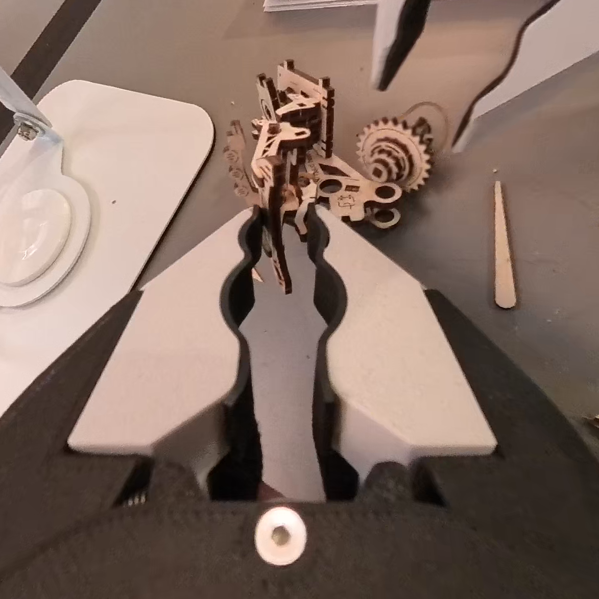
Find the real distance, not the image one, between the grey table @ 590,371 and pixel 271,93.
~6.3 in
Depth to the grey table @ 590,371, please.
~5.8 in
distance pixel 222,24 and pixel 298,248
~6.9 in
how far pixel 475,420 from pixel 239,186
~4.8 in
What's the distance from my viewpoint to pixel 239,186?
~6.3 in
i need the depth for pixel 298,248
~7.6 in
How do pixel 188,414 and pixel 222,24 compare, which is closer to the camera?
pixel 188,414
